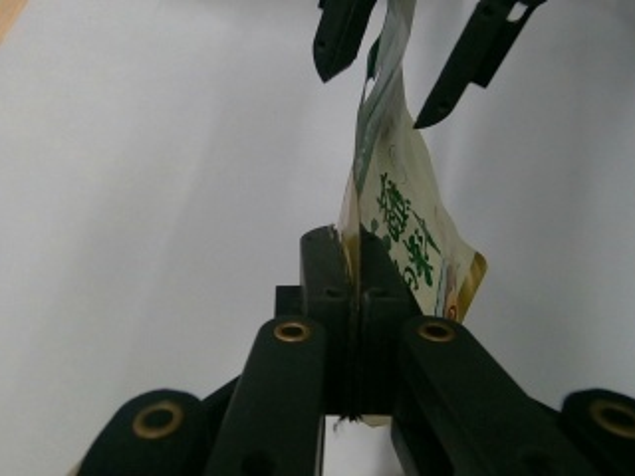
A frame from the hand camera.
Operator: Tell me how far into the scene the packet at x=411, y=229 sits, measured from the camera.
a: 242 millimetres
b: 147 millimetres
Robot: b
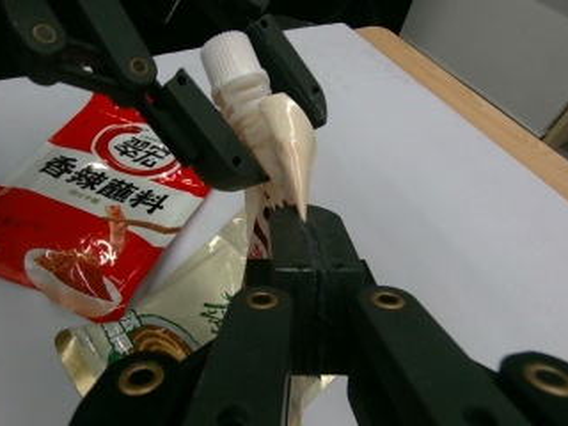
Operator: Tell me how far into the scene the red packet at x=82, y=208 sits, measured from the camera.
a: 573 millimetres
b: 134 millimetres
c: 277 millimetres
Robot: c
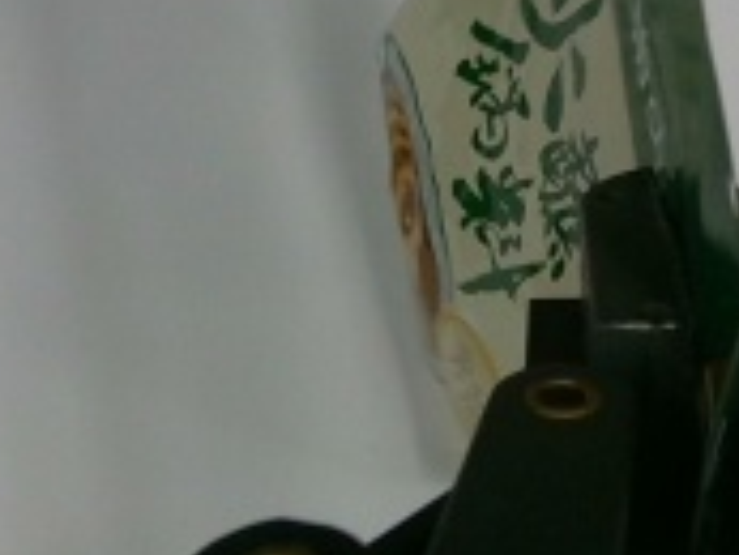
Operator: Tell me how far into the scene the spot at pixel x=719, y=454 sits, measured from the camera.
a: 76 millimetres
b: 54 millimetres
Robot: a
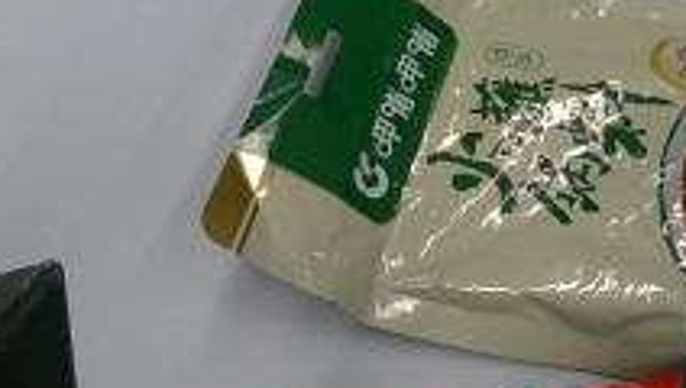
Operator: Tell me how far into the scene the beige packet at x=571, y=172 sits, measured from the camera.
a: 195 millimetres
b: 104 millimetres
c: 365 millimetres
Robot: a
